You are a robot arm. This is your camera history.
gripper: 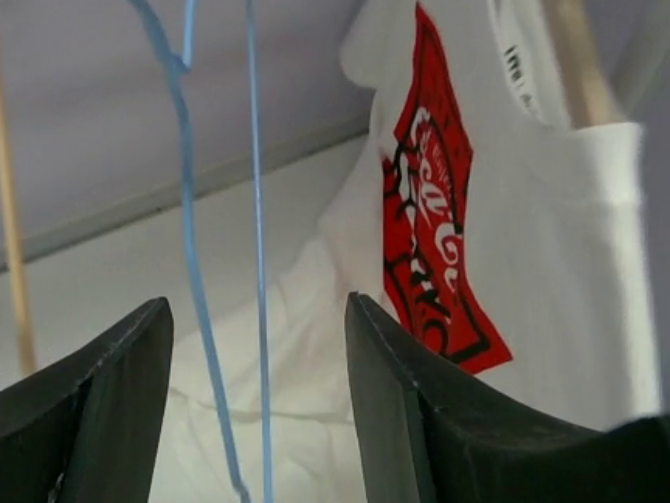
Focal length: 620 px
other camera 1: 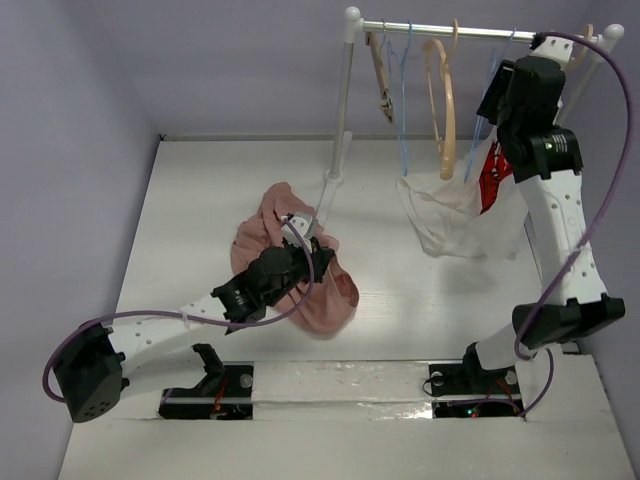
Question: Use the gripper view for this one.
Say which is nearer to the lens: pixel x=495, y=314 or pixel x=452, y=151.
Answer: Pixel x=495, y=314

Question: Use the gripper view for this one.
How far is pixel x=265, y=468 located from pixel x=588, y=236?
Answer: 39.7 cm

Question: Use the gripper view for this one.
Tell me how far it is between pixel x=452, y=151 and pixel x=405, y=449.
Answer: 34.3 cm

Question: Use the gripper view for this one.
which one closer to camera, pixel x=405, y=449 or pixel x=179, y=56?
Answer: Pixel x=405, y=449

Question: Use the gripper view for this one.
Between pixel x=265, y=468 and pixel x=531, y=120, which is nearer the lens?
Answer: Pixel x=531, y=120

